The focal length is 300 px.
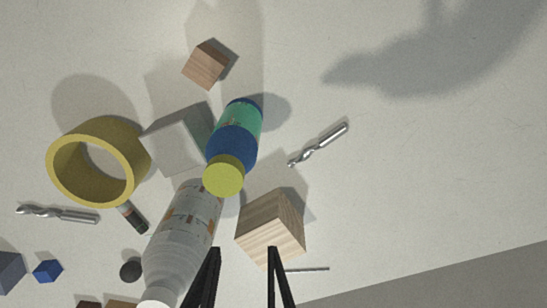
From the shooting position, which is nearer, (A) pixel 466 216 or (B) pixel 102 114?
(B) pixel 102 114

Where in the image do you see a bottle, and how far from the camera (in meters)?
(232, 147), 0.234 meters

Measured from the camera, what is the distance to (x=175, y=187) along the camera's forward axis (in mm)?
384

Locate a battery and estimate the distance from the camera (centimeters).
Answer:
(132, 217), 39.2 centimeters

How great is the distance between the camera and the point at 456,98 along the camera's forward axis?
1.057 feet

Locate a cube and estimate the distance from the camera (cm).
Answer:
[177,141], 29.7 cm

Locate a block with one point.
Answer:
[205, 65]

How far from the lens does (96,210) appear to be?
0.404m

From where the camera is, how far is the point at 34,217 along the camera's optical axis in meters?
0.412

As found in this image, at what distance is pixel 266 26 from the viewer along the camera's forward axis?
0.294 metres

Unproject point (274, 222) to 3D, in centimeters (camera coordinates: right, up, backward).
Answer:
(0.1, -7.4, -32.9)

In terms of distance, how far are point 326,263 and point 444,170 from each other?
0.670 ft

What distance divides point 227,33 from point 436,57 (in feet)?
0.686

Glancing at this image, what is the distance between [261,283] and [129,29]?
37.9cm

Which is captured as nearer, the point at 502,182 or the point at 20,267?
the point at 502,182

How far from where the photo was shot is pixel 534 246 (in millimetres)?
748

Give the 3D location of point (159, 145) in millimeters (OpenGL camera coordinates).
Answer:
(-113, 8, -300)

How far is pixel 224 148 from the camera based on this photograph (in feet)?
0.763

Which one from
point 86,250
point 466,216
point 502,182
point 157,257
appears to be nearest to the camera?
point 157,257

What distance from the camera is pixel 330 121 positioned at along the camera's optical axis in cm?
33.8

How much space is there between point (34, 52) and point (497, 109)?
490 millimetres
